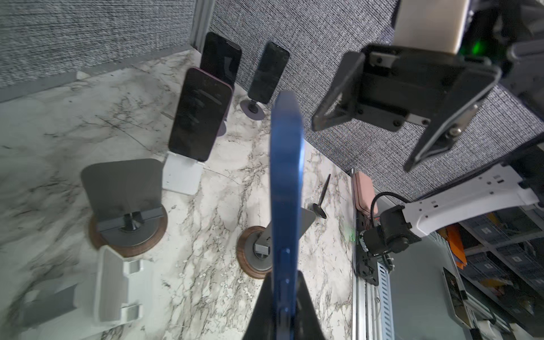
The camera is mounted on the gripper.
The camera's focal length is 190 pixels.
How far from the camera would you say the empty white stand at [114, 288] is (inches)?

7.9

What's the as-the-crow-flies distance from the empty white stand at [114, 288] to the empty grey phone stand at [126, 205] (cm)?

8.4

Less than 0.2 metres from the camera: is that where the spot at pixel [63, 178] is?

nope

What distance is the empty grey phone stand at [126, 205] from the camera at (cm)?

23.3

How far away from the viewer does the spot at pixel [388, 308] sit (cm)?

47.2

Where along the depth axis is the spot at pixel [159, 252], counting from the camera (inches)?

11.5

